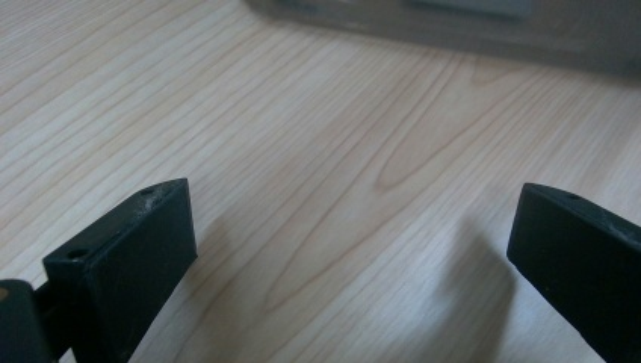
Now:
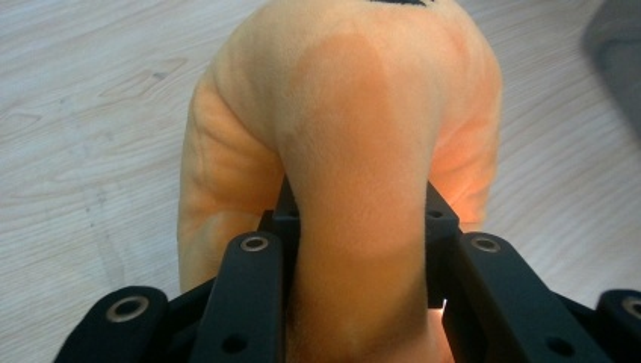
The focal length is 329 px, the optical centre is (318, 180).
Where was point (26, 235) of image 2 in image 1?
out of view
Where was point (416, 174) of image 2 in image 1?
out of view
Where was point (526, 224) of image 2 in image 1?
[21, 231]
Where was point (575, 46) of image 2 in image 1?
out of view
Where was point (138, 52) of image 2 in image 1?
out of view
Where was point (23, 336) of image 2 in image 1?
out of view
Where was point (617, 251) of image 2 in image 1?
hidden
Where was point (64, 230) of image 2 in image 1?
out of view
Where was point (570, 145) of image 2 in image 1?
[136, 80]
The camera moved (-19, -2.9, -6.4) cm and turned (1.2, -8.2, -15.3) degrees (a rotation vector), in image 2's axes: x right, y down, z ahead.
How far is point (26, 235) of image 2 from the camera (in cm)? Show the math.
Same point in image 1: out of view, so can't triangulate
Depth by eye ≈ 17.9 cm
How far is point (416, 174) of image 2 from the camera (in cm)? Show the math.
Same point in image 1: out of view, so can't triangulate
Depth by eye ≈ 7.5 cm
